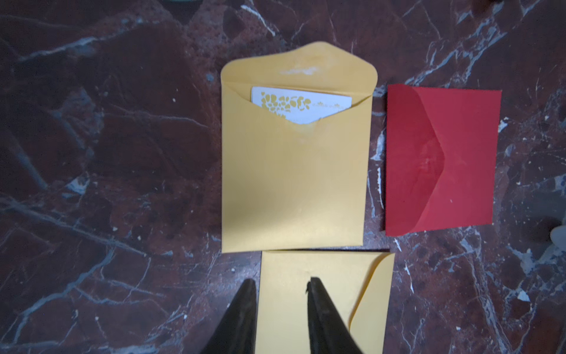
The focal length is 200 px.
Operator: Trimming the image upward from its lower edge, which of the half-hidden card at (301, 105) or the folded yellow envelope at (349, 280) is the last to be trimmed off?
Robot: The half-hidden card
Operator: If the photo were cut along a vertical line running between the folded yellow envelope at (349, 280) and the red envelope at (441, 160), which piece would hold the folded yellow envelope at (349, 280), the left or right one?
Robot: Left
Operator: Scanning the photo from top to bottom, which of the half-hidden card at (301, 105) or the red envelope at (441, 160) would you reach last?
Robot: The red envelope
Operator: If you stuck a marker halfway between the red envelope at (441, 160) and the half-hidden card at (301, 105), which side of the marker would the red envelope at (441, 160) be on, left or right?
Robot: Right
